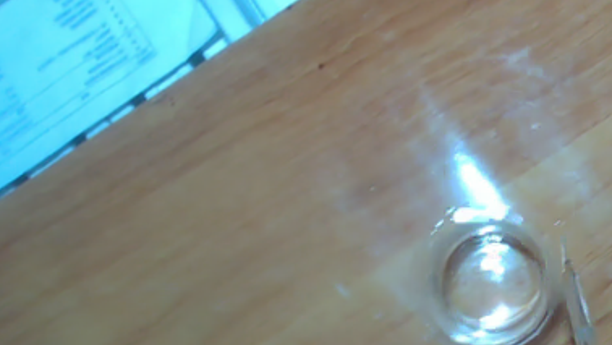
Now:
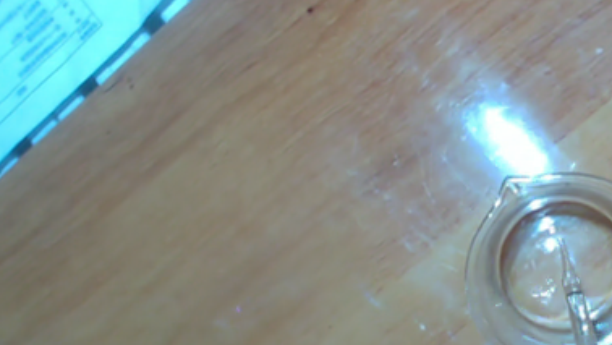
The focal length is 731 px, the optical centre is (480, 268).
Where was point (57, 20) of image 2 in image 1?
[121, 45]
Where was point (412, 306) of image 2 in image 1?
[371, 300]
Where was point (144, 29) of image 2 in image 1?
[189, 62]
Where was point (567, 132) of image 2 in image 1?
[505, 182]
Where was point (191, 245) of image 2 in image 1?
[204, 232]
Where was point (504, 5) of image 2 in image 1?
[469, 81]
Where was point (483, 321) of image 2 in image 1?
[424, 317]
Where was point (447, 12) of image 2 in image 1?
[426, 80]
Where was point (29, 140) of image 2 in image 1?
[85, 134]
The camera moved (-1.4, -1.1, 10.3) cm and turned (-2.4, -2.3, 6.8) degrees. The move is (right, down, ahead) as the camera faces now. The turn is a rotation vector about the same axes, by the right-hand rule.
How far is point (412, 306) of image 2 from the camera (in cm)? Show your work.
Same point in image 1: (371, 300)
Lens distortion: small
Without the rotation = (371, 300) rotated by (2.4, 2.3, -6.8) degrees = (404, 280)
Parallax in y = 280 - 306 = -26 px
Pixels from centre = 280 - 268 = 12 px
Depth = (focal length × move down - pixels from centre × move ahead) / parallax = (731 × (-1.1) - 12 × 10.3) / (-26) = (-804.1 - 123.6) / (-26) = -927.7 / (-26) = 35.7 cm
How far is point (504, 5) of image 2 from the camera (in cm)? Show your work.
Same point in image 1: (469, 81)
Lens distortion: small
Without the rotation = (469, 81) rotated by (2.4, 2.3, -6.8) degrees = (474, 49)
Parallax in y = 49 - 5 = 44 px
Pixels from centre = 49 - 268 = -219 px
Depth = (focal length × move down - pixels from centre × move ahead) / parallax = (731 × (-1.1) - (-219) × 10.3) / 44 = (-804.1 - (-2255.7)) / 44 = 1451.6 / 44 = 33.0 cm
